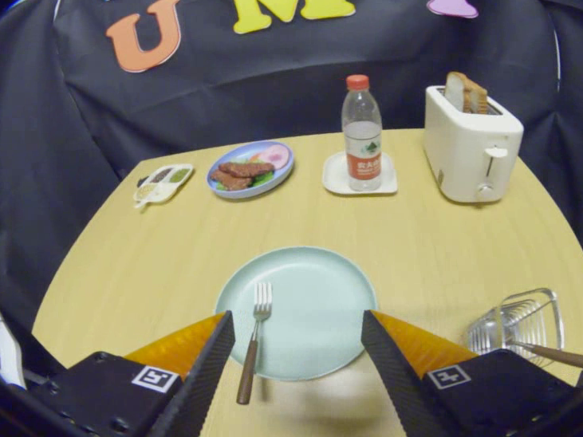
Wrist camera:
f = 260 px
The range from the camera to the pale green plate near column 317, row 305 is 0.308 m.
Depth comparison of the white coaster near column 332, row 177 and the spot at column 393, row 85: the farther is the spot at column 393, row 85.
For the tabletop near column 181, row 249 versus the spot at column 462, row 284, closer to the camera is the spot at column 462, row 284.
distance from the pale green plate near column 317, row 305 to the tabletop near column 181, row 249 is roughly 0.281 m
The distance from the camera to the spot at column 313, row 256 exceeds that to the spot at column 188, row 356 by 0.263 m.
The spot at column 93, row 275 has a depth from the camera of 0.431 m.
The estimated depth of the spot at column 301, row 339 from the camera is 0.275 m.
